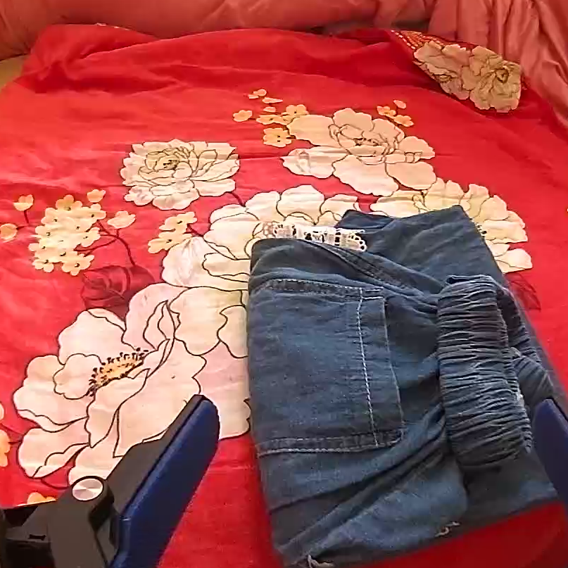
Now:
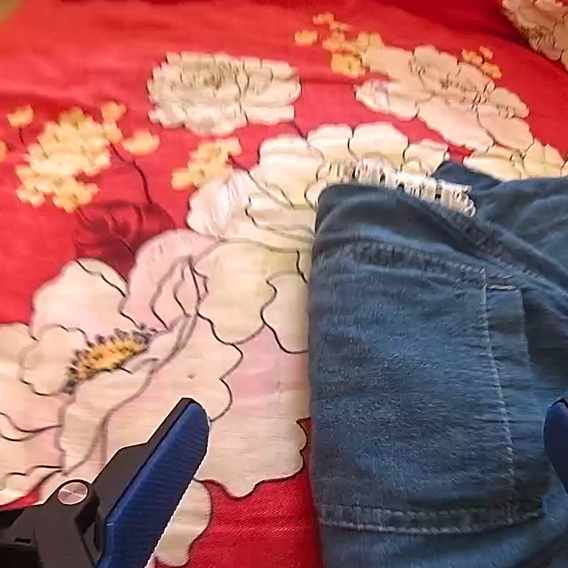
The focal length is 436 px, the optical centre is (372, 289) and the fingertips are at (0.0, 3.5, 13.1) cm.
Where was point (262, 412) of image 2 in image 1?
[220, 395]
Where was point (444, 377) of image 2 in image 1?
[327, 356]
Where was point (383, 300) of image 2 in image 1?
[289, 314]
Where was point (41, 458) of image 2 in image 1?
[74, 440]
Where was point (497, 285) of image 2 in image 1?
[370, 296]
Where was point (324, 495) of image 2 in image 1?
[257, 438]
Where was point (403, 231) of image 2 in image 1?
[308, 268]
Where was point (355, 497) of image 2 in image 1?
[274, 433]
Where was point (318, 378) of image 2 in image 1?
[251, 367]
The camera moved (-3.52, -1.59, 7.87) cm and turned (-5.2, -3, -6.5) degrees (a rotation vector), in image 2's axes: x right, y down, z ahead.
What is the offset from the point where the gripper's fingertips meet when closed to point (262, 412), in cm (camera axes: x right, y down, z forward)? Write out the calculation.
Same point in image 1: (220, 395)
Lens distortion: large, but it has little effect on this depth
Corrected for the turn = (220, 395) rotated by (5.2, 3, 6.5) degrees = (239, 337)
Shift in y = 337 − 412 = -75 px
Pixels from centre = 337 − 289 = 48 px
Depth = (focal length × move down − pixels from centre × move ahead) / shift = (436 × (-1.59) − 48 × 7.87) / (-75) = (-693.24 − 377.76) / (-75) = -1071 / (-75) = 14.3 cm
Right of the camera ≈ -3.8 cm
Down from the camera ≈ 4.2 cm
From the fingertips = (right, down, depth) − fingertips = (-3.8, 4.2, 14.3) − (0.0, 3.5, 13.1) = (-3.8, 0.7, 1.2) cm
Is that point where the fingertips would close? maybe
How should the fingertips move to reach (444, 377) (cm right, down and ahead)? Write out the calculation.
Same point in image 1: (327, 356)
Lens distortion: small
Corrected for the turn = (327, 356) rotated by (5.2, 3, 6.5) degrees = (345, 312)
Shift in x = 345 − 444 = -99 px
Pixels from centre = 345 − 372 = -27 px
Depth = (focal length × move right − pixels from centre × move ahead) / shift = (436 × (-3.52) − (-27) × 7.87) / (-99) = (-1534.72 − (-212.49)) / (-99) = -1322.23 / (-99) = 13.4 cm
Right of the camera = (x − centre x) × depth / focal length = (444 − 372) × 13.4 / 436 = 2.2 cm
Down from the camera = (y − centre y) × depth / focal length = (377 − 289) × 13.4 / 436 = 2.7 cm
From the fingertips = (right, down, depth) − fingertips = (2.2, 2.7, 13.4) − (0.0, 3.5, 13.1) = (2.2, -0.8, 0.3) cm
Is that point where the fingertips would close? maybe
